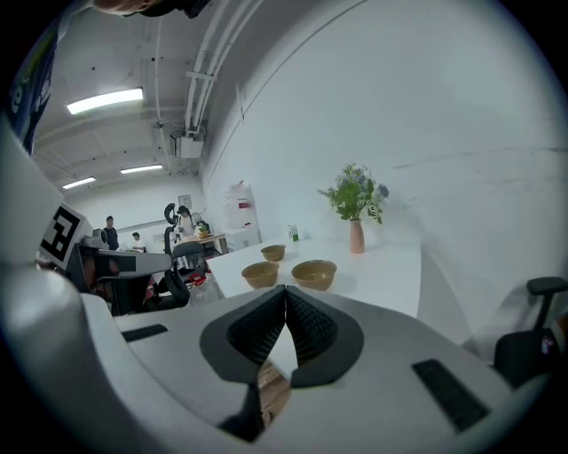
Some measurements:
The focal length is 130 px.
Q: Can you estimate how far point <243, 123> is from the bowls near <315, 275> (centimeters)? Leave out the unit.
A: 171.7
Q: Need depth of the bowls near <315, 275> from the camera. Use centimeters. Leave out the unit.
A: 36.8
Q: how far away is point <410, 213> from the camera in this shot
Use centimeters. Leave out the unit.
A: 41.8
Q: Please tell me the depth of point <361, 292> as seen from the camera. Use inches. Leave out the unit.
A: 10.5
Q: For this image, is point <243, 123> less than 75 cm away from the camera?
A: Nope.
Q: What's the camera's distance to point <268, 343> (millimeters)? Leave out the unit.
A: 74
